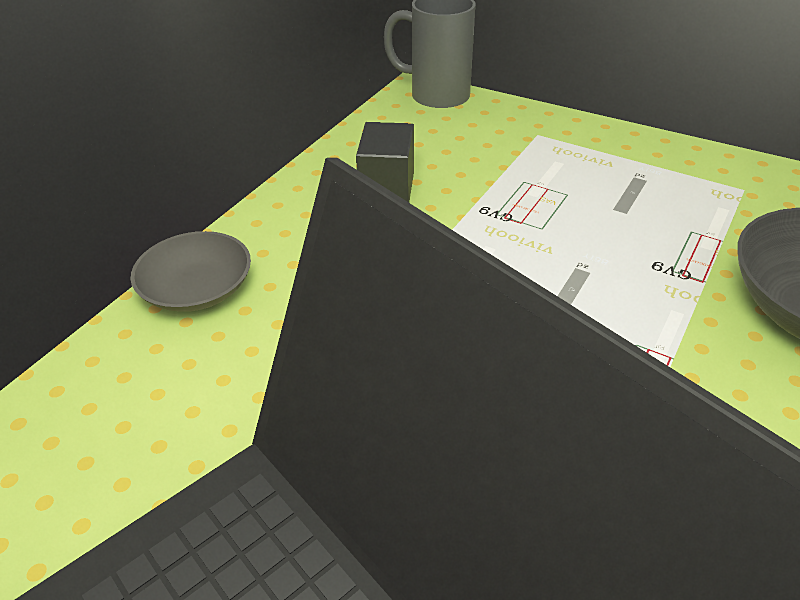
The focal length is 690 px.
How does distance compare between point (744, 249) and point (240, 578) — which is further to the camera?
point (744, 249)

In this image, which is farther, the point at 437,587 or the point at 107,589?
the point at 107,589

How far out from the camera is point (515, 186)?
0.662 metres

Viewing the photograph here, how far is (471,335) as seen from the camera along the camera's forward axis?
0.300 meters

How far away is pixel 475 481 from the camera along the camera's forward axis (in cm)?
30.9

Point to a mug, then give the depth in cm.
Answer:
(437, 50), 73.8 cm

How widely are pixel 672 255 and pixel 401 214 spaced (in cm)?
34.8

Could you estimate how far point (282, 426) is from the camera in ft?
1.339

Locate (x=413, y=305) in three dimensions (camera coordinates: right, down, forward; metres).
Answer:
(0.006, 0.003, 0.322)

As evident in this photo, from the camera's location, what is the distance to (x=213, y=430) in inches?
17.93

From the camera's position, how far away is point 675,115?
2705 millimetres

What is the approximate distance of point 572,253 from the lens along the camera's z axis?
23.08 inches

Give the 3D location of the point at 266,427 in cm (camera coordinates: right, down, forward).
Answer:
(-8.1, 7.8, 42.0)

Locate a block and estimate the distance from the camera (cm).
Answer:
[388,155], 60.1 cm

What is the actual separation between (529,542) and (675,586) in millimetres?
62

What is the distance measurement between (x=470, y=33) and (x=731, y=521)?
2.047 ft

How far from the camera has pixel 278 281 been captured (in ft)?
1.854

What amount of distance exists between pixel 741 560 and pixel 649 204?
457 mm

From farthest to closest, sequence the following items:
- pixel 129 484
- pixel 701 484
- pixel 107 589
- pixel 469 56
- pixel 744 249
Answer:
pixel 469 56 → pixel 744 249 → pixel 129 484 → pixel 107 589 → pixel 701 484
